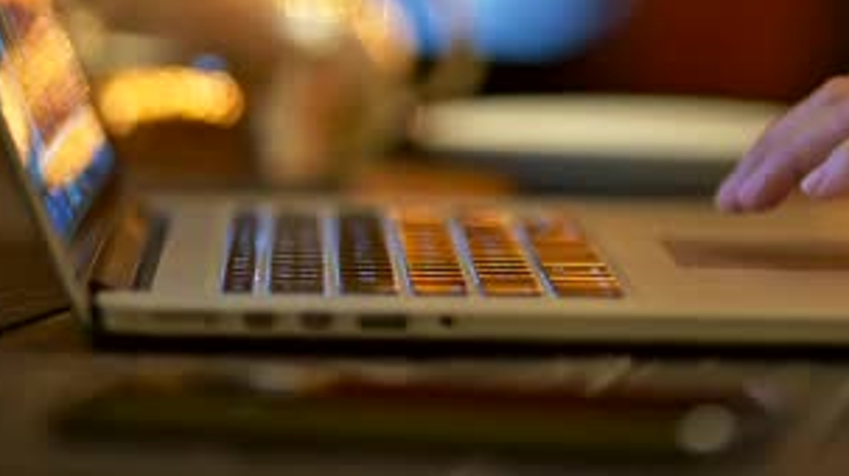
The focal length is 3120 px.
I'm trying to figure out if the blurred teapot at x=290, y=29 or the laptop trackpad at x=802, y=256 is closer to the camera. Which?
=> laptop trackpad
